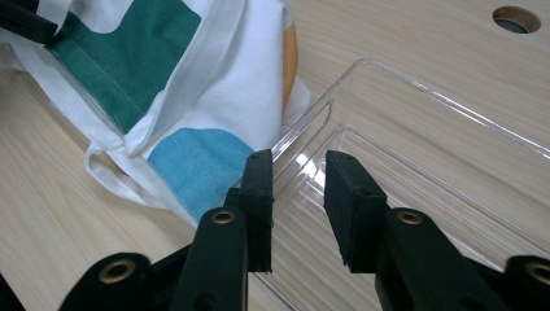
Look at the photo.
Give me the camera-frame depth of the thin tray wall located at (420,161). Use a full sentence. The thin tray wall located at (420,161) has a depth from the camera of 24.2 cm.
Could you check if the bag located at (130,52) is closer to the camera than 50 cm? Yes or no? yes
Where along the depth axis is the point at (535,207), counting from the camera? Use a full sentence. From the lens, the point at (535,207) is about 21.7 cm away.
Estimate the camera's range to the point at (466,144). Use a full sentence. The image puts the point at (466,144) at a depth of 24.7 cm.
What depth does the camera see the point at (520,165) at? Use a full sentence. From the lens, the point at (520,165) is about 23.5 cm away.
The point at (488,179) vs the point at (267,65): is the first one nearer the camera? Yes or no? no
